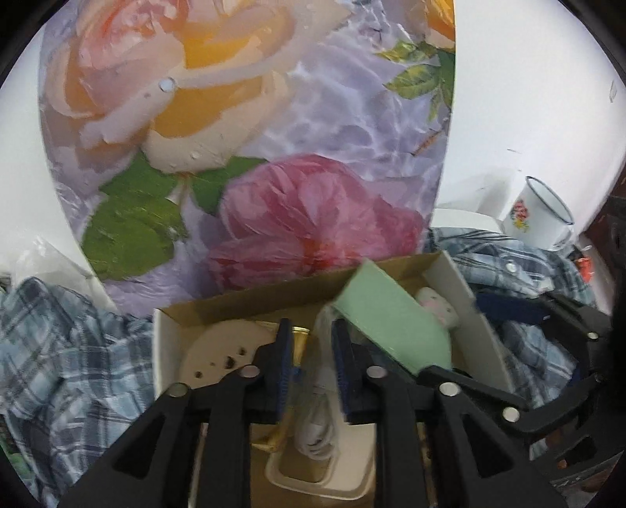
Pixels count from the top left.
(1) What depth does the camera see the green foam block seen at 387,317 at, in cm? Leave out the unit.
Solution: 13.3
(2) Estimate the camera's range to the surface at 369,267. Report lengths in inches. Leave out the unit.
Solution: 6.6
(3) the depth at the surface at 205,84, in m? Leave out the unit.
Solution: 0.093
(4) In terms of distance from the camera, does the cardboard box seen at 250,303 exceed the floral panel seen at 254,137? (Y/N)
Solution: Y
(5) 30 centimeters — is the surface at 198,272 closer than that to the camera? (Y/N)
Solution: Y
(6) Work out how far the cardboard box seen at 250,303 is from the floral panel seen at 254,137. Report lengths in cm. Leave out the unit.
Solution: 11.3
